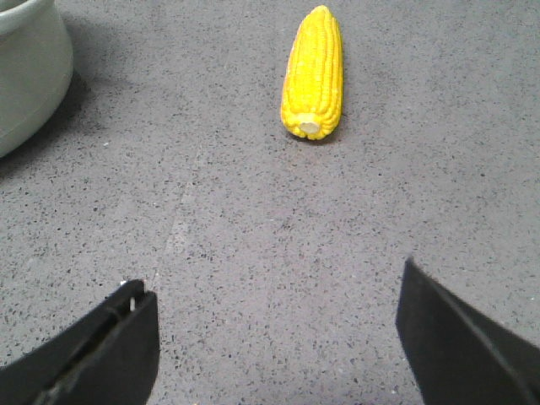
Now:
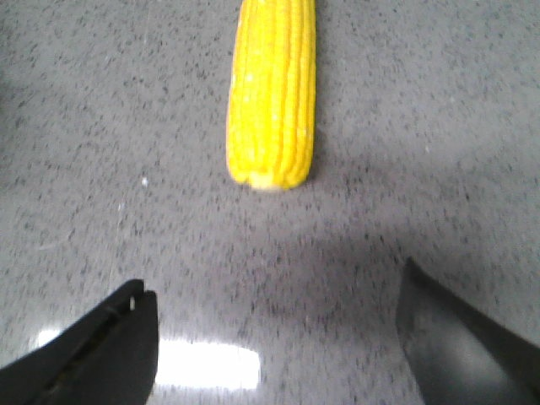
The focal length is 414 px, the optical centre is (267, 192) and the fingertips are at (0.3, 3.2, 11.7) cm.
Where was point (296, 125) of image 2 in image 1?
[331, 88]
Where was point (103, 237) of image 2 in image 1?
[184, 163]
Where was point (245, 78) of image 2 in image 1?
[298, 64]
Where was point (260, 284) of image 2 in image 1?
[300, 197]
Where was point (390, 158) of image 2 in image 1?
[394, 133]
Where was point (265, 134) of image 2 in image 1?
[310, 87]
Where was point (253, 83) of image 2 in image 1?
[303, 65]
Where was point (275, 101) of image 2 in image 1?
[317, 72]
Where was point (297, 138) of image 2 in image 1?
[331, 93]
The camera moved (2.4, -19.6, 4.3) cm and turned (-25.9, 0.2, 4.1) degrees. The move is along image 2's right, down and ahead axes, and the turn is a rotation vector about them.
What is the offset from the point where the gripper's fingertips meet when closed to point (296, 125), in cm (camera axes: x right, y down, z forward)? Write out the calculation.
In image 1: (331, 88)
Lens distortion: small
Corrected for the turn = (331, 88) rotated by (25.9, -0.2, -4.1) degrees = (329, -161)
Shift in y = -161 − 125 = -286 px
Pixels from centre = -161 − 192 = -353 px
Depth = (focal length × move down − pixels from centre × move ahead) ÷ shift = (414 × (-19.6) − (-353) × 4.3) ÷ (-286) = (-8114.4 − (-1517.9)) ÷ (-286) = -6596.5 ÷ (-286) = 23.1 cm
Right of the camera = (x − centre x) × depth ÷ focal length = (296 − 267) × 23.1 ÷ 414 = 1.6 cm
Down from the camera = (y − centre y) × depth ÷ focal length = (125 − 192) × 23.1 ÷ 414 = -3.7 cm
From the fingertips = (right, down, depth) − fingertips = (1.6, -3.7, 23.1) − (0.3, 3.2, 11.7) = (1.3, -6.9, 11.4) cm
Would closing now pinch that exact spot? no
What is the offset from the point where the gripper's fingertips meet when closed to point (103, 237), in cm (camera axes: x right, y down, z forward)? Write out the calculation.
In image 1: (184, 163)
Lens distortion: small
Corrected for the turn = (184, 163) rotated by (25.9, -0.2, -4.1) degrees = (161, -38)
Shift in y = -38 − 237 = -275 px
Pixels from centre = -38 − 192 = -230 px
Depth = (focal length × move down − pixels from centre × move ahead) ÷ shift = (414 × (-19.6) − (-230) × 4.3) ÷ (-275) = (-8114.4 − (-989)) ÷ (-275) = -7125.4 ÷ (-275) = 25.9 cm
Right of the camera = (x − centre x) × depth ÷ focal length = (103 − 267) × 25.9 ÷ 414 = -10.3 cm
Down from the camera = (y − centre y) × depth ÷ focal length = (237 − 192) × 25.9 ÷ 414 = 2.8 cm
From the fingertips = (right, down, depth) − fingertips = (-10.3, 2.8, 25.9) − (0.3, 3.2, 11.7) = (-10.6, -0.4, 14.2) cm
Would closing now pinch that exact spot? no
